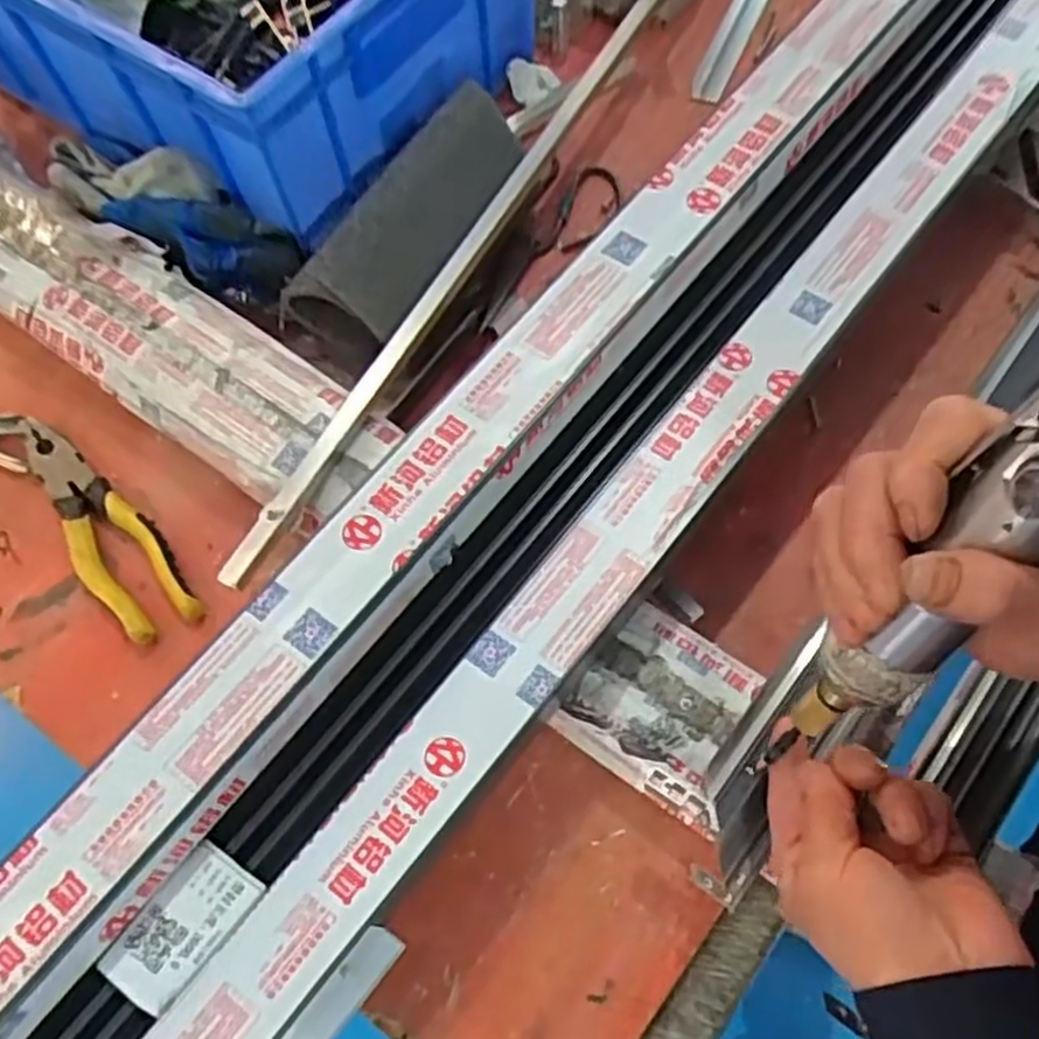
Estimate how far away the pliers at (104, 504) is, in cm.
57.4
